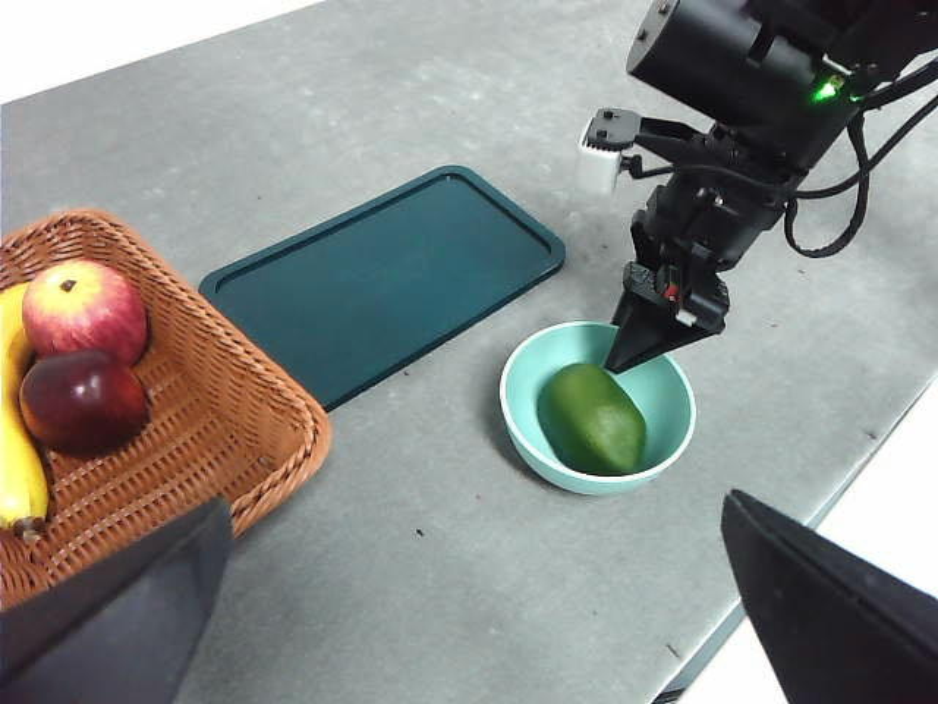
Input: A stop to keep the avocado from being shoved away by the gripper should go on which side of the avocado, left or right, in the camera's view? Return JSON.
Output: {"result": "right"}
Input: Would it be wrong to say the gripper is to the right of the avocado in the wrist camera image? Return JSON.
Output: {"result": "yes"}
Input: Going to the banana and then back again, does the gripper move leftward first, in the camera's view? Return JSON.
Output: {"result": "yes"}
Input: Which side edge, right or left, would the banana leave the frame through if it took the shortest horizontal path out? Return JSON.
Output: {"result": "left"}
